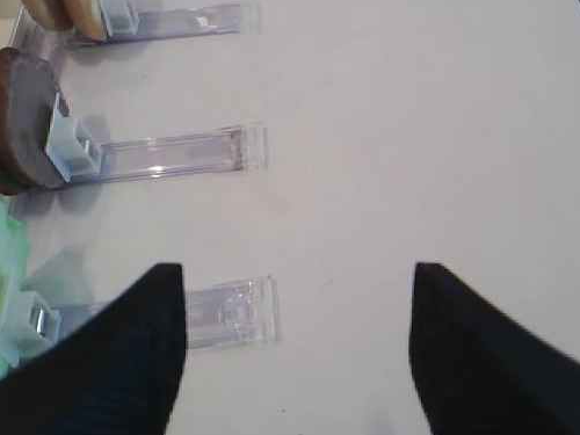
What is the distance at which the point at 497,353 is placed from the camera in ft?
0.272

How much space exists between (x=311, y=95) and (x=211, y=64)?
0.091 m

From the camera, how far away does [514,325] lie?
9.2 cm

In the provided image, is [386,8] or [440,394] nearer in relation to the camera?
[440,394]

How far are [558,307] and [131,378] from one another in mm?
300

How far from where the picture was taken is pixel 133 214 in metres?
0.385

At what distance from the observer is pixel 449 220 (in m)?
0.365

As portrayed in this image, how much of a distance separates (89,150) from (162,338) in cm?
31.8

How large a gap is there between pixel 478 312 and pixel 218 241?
0.929 feet

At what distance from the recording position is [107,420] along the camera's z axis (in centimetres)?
7.9

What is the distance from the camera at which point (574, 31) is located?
45.0 centimetres

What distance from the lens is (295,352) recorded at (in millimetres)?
326

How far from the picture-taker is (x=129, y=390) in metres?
0.089

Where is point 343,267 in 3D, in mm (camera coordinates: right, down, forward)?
(33, 31, 352)

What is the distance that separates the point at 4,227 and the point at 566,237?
0.328 metres

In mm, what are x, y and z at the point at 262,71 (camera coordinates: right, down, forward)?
(-22, -118, 450)

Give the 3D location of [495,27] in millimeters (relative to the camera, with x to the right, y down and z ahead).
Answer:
(170, -157, 458)

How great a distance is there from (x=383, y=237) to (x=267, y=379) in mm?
113

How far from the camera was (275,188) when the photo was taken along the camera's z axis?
0.387 metres

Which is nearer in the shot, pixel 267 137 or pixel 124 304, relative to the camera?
pixel 124 304

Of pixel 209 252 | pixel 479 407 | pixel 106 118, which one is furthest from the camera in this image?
pixel 106 118

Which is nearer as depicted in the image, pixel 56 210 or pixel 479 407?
pixel 479 407

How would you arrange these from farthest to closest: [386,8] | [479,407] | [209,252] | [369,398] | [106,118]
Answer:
[386,8], [106,118], [209,252], [369,398], [479,407]
